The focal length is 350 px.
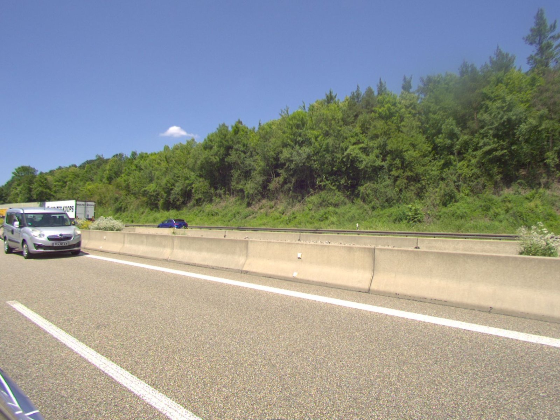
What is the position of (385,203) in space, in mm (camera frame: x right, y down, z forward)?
(10757, -647, 35744)

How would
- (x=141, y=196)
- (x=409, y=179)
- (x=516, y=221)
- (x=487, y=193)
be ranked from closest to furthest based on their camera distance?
(x=516, y=221) → (x=487, y=193) → (x=409, y=179) → (x=141, y=196)

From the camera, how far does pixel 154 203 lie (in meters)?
69.1

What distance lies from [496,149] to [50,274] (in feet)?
112

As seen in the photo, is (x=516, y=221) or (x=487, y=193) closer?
(x=516, y=221)

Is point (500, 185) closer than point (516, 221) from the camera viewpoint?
No

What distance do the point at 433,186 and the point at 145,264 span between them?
95.7 ft

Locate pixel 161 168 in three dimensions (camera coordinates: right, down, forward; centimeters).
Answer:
(-2319, -785, 6820)

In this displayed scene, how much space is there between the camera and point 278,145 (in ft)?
160

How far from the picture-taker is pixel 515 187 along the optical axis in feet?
98.7

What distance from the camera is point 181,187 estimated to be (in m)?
59.4

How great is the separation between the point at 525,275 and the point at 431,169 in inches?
1257

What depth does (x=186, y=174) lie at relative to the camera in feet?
197

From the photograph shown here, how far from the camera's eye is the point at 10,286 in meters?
7.56

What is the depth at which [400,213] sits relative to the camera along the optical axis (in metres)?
32.6

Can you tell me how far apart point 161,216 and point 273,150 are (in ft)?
83.1

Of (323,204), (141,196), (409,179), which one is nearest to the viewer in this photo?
(409,179)

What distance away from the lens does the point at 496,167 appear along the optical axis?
3133cm

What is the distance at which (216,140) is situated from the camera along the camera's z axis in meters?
56.0

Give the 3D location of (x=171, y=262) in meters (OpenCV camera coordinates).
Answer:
(-3.36, 1.59, 10.80)

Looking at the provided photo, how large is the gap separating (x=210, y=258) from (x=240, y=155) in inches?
1710

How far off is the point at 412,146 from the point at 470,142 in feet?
20.2

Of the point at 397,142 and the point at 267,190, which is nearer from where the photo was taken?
the point at 397,142
